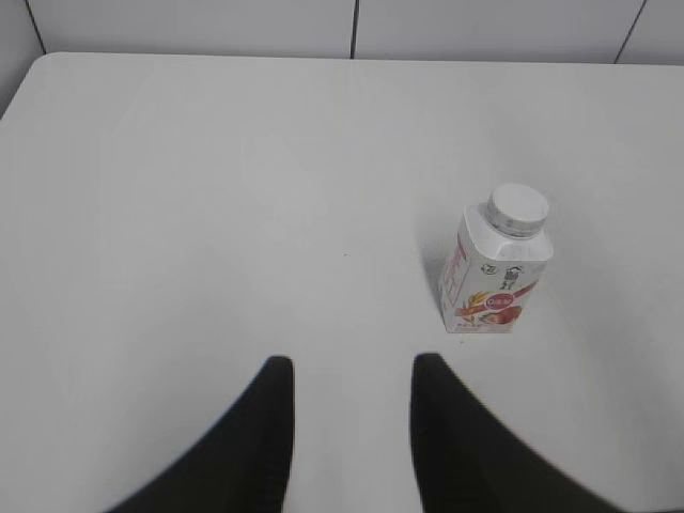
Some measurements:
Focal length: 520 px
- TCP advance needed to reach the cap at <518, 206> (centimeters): 22.5
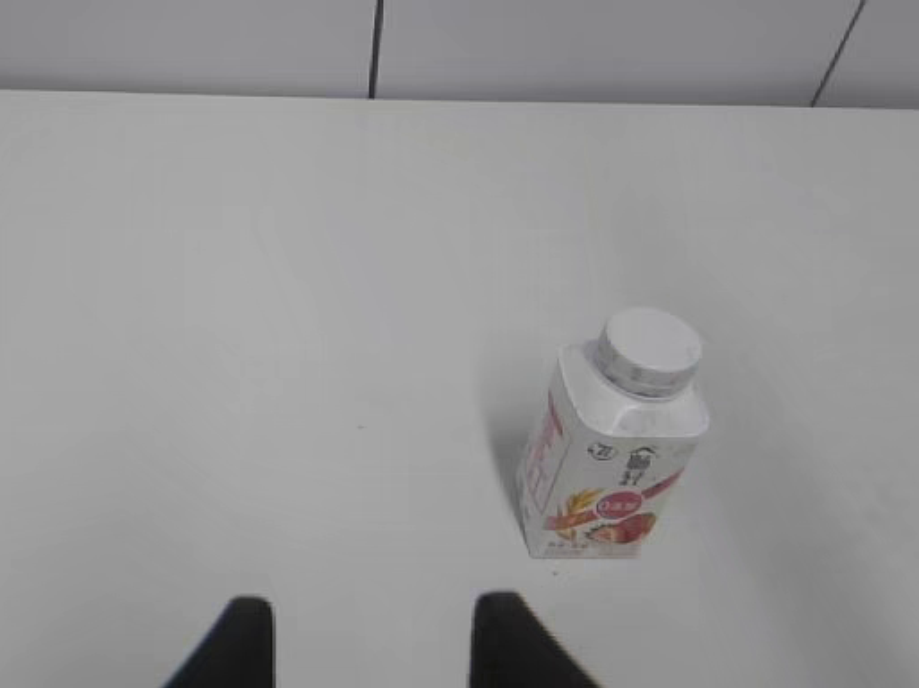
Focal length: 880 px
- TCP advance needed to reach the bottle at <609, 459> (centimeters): 22.5
